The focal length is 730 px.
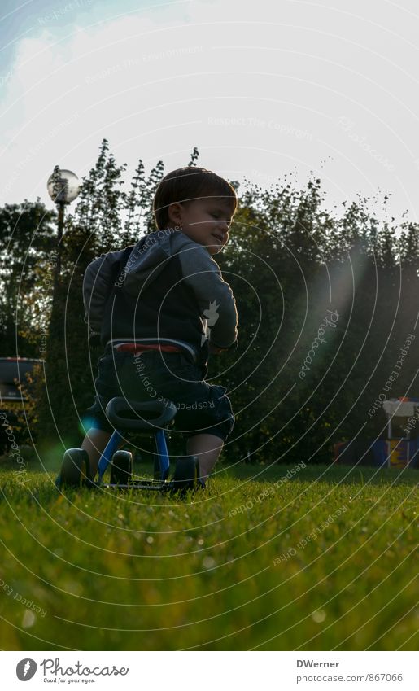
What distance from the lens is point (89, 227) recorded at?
10.5m

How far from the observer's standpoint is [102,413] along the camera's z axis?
3.95m

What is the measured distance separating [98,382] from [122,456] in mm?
435

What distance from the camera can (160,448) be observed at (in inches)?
146

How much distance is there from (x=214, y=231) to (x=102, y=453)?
1339 millimetres

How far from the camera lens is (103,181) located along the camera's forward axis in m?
10.2

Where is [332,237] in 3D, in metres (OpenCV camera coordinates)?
(2.03, -1.79, 12.08)

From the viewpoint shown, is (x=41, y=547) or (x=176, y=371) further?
(x=176, y=371)

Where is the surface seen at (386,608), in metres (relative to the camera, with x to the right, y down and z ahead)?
(0.38, 0.57, 1.58)

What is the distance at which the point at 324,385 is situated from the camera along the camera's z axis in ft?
38.1

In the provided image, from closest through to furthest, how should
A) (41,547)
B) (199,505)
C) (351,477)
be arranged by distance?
(41,547)
(199,505)
(351,477)

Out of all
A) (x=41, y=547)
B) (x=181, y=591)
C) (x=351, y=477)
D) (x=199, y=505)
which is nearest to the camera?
(x=181, y=591)

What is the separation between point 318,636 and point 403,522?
66.4 inches

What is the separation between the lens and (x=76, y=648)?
141cm

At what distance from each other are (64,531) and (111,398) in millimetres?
1549

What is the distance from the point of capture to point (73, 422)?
33.9ft

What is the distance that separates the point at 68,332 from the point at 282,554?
8744mm

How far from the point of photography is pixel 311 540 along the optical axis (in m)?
2.40

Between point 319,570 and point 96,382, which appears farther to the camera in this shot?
point 96,382

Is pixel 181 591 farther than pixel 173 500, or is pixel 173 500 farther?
pixel 173 500

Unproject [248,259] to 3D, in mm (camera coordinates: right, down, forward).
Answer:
(582, -1285, 10891)

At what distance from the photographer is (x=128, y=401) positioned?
136 inches

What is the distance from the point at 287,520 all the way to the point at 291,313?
8.26 metres
